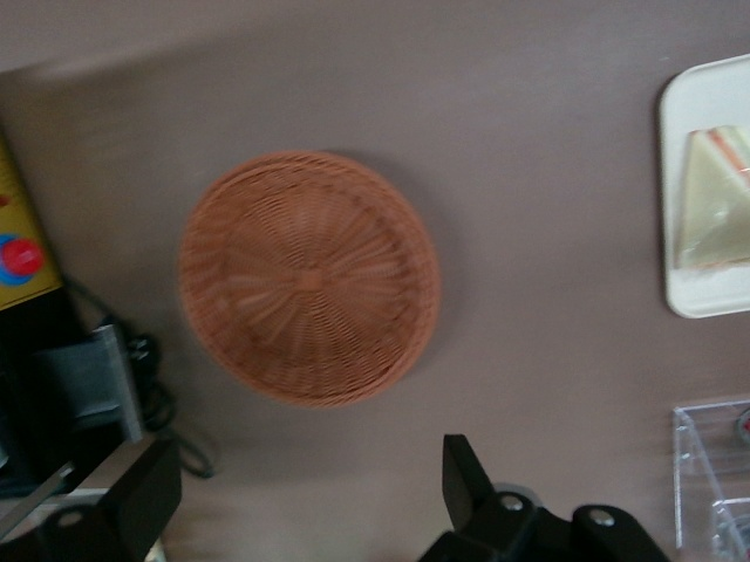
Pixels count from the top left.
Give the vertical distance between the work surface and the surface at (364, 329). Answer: 17 mm
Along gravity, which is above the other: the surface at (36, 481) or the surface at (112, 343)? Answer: the surface at (36, 481)
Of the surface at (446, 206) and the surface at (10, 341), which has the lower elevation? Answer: the surface at (446, 206)
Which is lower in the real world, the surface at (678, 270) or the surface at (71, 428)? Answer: the surface at (678, 270)
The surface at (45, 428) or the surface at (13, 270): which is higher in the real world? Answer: the surface at (45, 428)
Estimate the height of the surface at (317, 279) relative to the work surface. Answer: 17 mm
